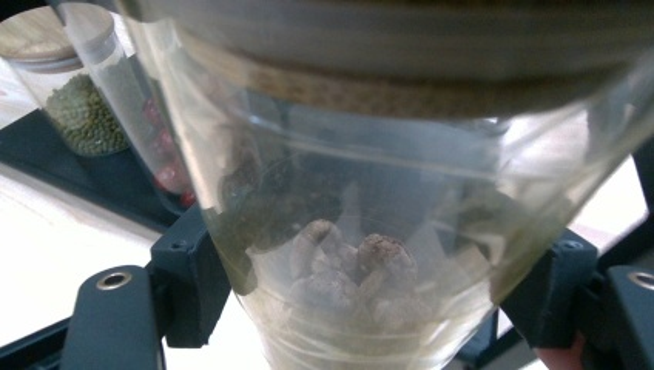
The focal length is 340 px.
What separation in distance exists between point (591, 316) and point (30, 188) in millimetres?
328

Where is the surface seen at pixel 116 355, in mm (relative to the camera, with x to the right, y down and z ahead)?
(-30, 24, 47)

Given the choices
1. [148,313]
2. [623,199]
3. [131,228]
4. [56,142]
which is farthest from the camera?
[56,142]

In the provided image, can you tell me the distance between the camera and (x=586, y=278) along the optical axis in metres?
0.069

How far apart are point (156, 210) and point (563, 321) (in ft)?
0.731

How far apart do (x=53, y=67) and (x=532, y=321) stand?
0.886 ft

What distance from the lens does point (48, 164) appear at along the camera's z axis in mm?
249

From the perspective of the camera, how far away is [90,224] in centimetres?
22.6

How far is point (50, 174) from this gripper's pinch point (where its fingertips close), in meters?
0.246

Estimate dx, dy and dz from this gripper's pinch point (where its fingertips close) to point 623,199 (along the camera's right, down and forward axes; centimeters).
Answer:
(21.1, 0.5, 13.4)

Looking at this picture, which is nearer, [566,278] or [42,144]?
[566,278]

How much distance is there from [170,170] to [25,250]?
0.112 meters

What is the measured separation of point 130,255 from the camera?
21.0cm

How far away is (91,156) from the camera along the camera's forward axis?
0.842ft

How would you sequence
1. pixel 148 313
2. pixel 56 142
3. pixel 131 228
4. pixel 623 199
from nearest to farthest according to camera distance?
pixel 148 313
pixel 131 228
pixel 623 199
pixel 56 142

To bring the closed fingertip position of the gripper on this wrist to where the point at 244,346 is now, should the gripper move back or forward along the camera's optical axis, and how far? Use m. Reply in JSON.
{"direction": "forward", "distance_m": 0.063}

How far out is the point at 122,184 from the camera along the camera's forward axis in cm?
23.8

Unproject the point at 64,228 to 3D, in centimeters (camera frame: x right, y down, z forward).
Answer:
(-17.6, 3.0, 22.3)

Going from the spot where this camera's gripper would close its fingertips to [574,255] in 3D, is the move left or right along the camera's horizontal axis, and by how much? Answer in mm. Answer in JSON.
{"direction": "right", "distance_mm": 42}

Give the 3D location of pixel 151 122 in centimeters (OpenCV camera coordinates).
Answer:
(-9.3, -3.3, 17.8)

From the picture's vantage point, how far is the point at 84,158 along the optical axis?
256mm

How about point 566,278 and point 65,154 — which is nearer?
point 566,278

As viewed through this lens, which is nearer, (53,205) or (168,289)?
(168,289)

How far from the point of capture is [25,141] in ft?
0.875

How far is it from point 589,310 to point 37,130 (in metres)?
0.367

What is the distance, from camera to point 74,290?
0.638ft
